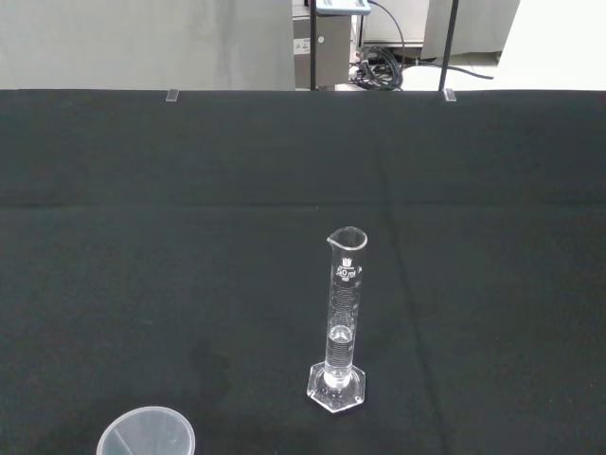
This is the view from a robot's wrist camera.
**For this image, determine the depth of the cylinder at pixel (342, 322). Measure in meters. Return JSON.**
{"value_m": 0.503}

**For this image, determine the depth of the spot at (247, 78). Measure in meters. Return JSON.**
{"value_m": 1.831}

**For this image, determine the depth of the spot at (345, 74). Measure in meters. Return JSON.**
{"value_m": 2.359}

